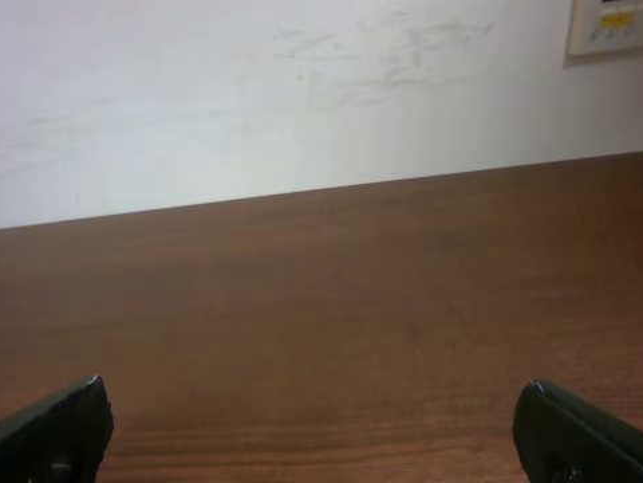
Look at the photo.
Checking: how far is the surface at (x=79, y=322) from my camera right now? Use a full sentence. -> The surface at (x=79, y=322) appears at a camera distance of 41.7 centimeters.
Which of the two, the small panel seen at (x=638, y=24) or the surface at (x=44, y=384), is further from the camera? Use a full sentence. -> Comparing how far the small panel seen at (x=638, y=24) and the surface at (x=44, y=384) are from the camera, the farther is the small panel seen at (x=638, y=24).
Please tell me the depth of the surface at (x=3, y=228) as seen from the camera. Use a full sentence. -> The depth of the surface at (x=3, y=228) is 64.4 centimeters.
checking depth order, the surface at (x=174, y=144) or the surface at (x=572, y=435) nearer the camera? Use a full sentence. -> Checking the surface at (x=174, y=144) against the surface at (x=572, y=435), the one with less depth is the surface at (x=572, y=435).
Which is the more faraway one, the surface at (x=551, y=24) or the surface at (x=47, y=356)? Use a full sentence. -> Of the surface at (x=551, y=24) and the surface at (x=47, y=356), the camera is farther from the surface at (x=551, y=24).
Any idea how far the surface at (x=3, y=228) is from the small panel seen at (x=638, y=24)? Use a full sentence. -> Going straight from the surface at (x=3, y=228) to the small panel seen at (x=638, y=24) covers 91.3 centimeters.
